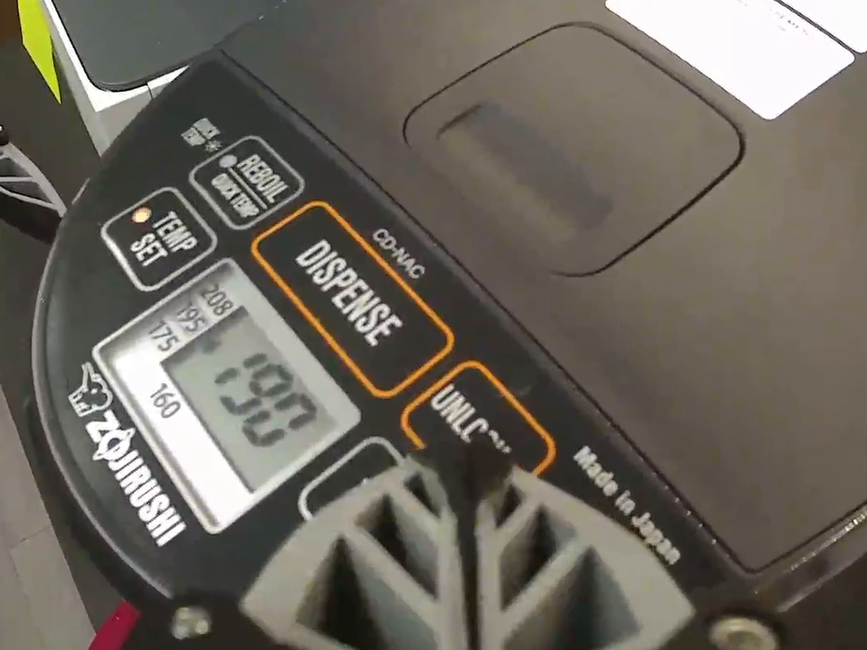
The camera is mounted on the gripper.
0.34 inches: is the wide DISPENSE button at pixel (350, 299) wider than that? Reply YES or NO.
YES

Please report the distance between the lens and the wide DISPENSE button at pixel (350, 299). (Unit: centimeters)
Depth: 14.6 centimeters.

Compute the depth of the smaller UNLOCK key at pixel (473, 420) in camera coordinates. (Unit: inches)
Depth: 5.3 inches.

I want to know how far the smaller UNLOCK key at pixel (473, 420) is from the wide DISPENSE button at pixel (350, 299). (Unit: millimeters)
Estimated: 33 millimeters.

